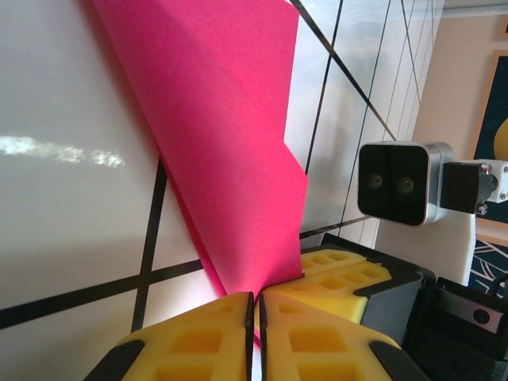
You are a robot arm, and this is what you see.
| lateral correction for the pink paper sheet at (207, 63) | Left. |
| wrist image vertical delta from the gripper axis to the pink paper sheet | Up: 7 cm. |
